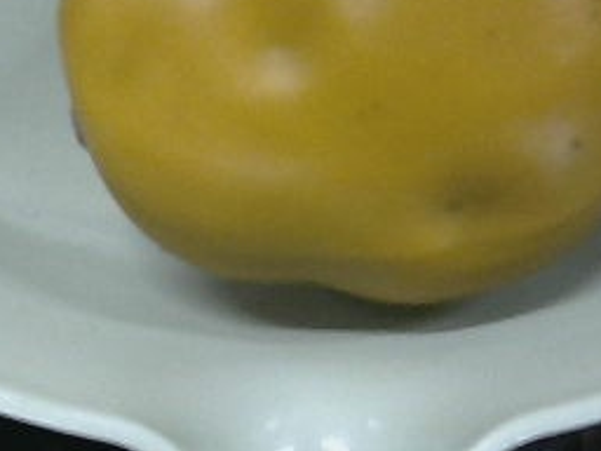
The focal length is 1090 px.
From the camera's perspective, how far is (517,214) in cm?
14.8

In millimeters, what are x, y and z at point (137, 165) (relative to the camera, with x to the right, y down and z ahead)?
(-22, -8, 151)

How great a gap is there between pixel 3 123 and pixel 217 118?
64mm

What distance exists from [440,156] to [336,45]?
0.063 feet

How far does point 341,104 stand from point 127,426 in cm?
5.0

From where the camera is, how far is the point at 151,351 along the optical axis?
162 mm

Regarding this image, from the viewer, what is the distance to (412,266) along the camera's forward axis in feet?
0.50

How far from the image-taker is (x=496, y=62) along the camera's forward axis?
0.14m

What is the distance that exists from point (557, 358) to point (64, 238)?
0.09 metres

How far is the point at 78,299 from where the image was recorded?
172 mm

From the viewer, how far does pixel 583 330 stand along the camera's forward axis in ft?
0.52

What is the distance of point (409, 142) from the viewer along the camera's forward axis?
0.463 feet

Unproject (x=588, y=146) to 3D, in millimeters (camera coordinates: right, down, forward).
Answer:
(37, -10, 146)

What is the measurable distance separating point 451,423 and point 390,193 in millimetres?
32

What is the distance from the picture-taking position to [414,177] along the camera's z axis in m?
0.14

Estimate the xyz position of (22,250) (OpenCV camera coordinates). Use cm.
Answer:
(-4.6, 0.4, 18.1)

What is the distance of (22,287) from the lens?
170 mm

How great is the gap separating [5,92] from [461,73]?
89 millimetres
